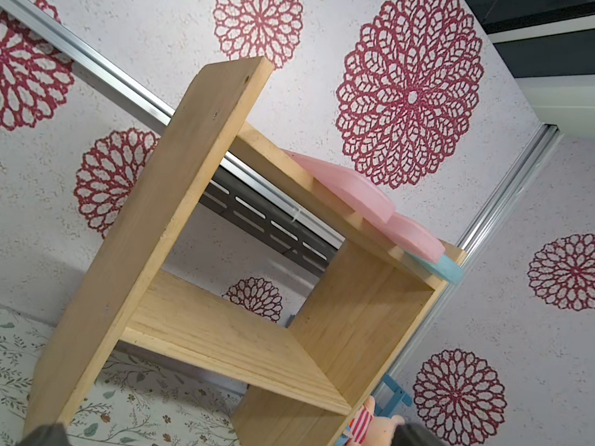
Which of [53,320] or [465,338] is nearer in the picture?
[53,320]

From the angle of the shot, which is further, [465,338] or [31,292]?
[465,338]

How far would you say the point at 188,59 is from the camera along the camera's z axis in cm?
60.4

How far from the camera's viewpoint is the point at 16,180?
1.727 ft

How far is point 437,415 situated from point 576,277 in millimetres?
429

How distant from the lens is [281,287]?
2.734 ft

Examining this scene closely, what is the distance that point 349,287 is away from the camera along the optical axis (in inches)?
25.17

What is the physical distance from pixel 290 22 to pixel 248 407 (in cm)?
68.0

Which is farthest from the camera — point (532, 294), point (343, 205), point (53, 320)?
point (532, 294)

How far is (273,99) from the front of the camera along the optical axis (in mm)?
689

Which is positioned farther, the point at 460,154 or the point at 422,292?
the point at 460,154

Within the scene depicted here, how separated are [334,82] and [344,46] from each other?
61mm

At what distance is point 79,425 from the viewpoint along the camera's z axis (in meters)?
0.43

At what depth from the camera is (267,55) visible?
0.66 metres

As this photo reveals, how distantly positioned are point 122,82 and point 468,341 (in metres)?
0.97

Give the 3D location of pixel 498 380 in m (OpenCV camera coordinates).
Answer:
(0.454, 0.344, 0.894)

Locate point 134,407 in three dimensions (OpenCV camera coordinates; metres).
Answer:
(-0.265, 0.281, 0.527)

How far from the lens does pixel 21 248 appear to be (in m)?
0.55

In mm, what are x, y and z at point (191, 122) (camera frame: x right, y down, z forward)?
(-123, -108, 397)

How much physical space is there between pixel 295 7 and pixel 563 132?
2.647 feet

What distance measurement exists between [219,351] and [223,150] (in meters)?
0.24

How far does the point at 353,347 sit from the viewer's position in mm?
585

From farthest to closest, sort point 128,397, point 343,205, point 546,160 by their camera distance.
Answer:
1. point 546,160
2. point 128,397
3. point 343,205
